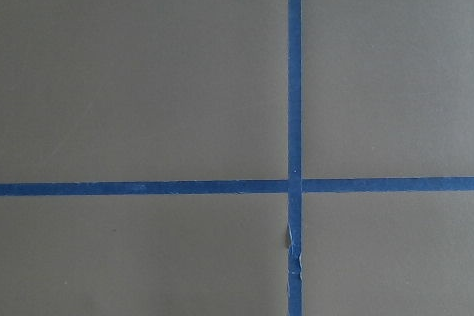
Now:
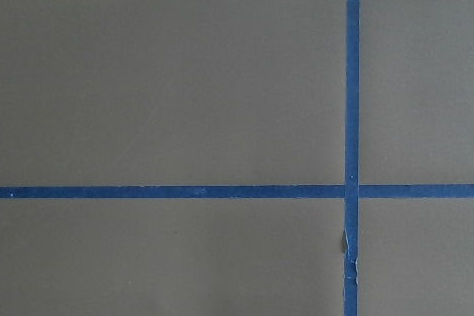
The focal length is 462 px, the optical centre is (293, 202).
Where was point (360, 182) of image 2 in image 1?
[303, 176]
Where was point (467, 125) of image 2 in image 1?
[407, 119]
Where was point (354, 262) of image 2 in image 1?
[298, 257]
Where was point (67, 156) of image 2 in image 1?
out of view
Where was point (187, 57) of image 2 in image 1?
[124, 48]
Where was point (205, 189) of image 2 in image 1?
[145, 185]
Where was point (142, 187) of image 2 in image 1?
[78, 183]
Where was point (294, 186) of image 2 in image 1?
[237, 181]
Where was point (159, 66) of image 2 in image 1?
[95, 57]
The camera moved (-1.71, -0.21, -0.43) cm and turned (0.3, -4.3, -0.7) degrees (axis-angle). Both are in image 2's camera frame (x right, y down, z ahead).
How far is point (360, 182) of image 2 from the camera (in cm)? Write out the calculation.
In image 1: (303, 176)
Lens distortion: small
With the camera's turn undone = (303, 176) rotated by (-0.3, 4.3, 0.7) degrees = (338, 179)
Disparity in x = 338 - 360 = -22 px
Pixels from centre = 338 - 293 = 45 px
Depth = (focal length * move right - pixels from centre * move ahead) / disparity = (462 * (-1.71) - 45 * (-0.43)) / (-22) = (-790.02 - (-19.35)) / (-22) = -770.67 / (-22) = 35.0 cm
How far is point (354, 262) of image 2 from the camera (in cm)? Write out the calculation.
In image 1: (298, 257)
Lens distortion: small
With the camera's turn undone = (298, 257) rotated by (-0.3, 4.3, 0.7) degrees = (332, 260)
Disparity in x = 332 - 354 = -22 px
Pixels from centre = 332 - 293 = 39 px
Depth = (focal length * move right - pixels from centre * move ahead) / disparity = (462 * (-1.71) - 39 * (-0.43)) / (-22) = (-790.02 - (-16.77)) / (-22) = -773.25 / (-22) = 35.1 cm
